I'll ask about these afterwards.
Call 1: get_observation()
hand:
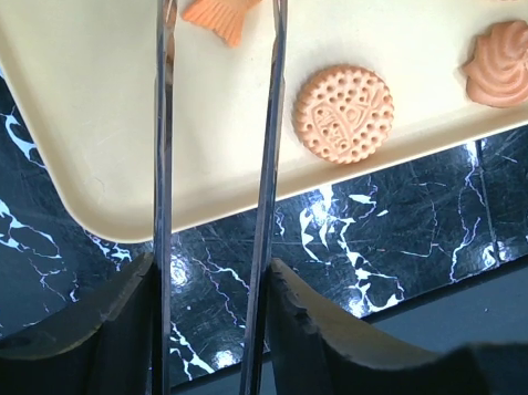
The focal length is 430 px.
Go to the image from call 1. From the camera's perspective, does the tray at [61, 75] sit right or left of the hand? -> left
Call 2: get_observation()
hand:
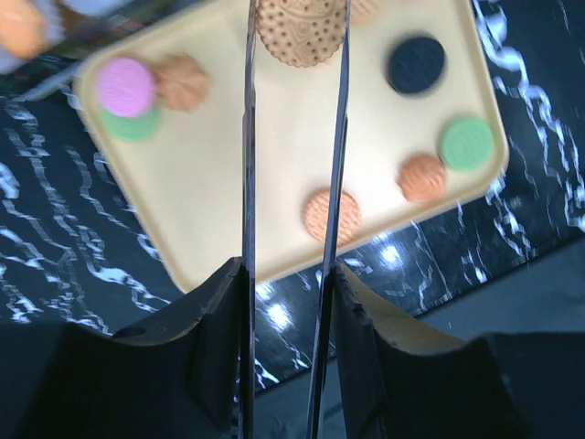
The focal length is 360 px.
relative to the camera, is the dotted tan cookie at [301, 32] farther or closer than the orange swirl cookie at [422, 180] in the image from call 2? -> closer
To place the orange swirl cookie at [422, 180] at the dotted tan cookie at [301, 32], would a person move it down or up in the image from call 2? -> up
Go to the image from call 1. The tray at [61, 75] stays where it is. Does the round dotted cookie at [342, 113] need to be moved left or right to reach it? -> left
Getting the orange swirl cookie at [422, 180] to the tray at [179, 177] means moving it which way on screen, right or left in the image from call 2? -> left
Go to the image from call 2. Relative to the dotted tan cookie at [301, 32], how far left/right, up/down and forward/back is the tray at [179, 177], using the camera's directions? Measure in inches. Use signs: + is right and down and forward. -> (-4.0, +2.5, +4.5)
